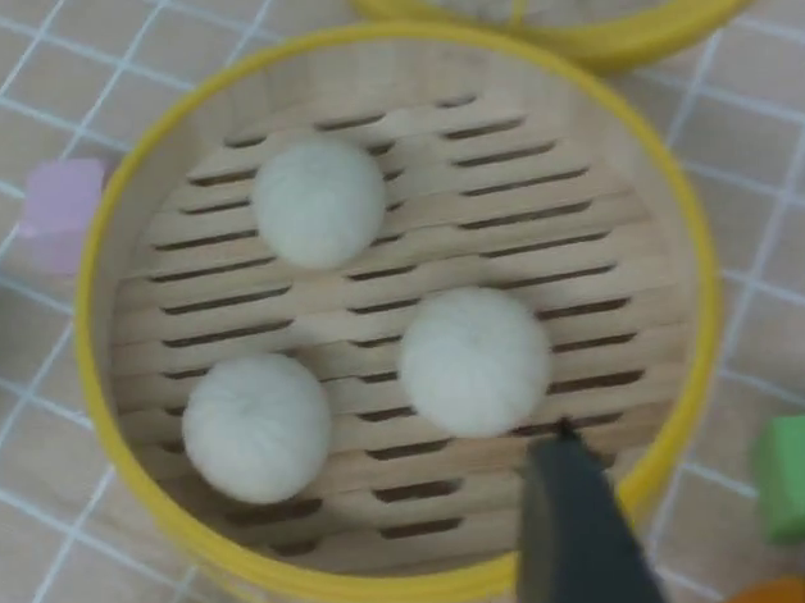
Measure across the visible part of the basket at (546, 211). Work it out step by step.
Physical size: about 21.7 cm
Edge pixels: (141, 501), (657, 138)
Apparent size = sqrt((657 - 141)^2 + (501 - 138)^2) = 631 px
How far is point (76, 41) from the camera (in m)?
0.562
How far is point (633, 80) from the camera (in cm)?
49.0
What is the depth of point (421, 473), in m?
0.400
